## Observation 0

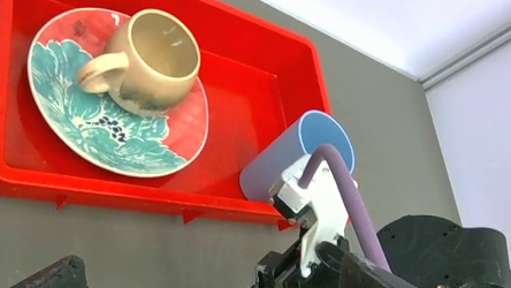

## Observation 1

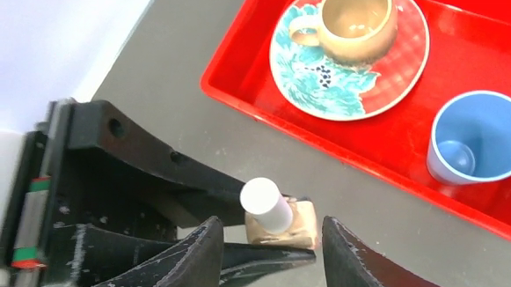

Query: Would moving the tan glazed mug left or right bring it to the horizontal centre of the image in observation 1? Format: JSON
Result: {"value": "left"}
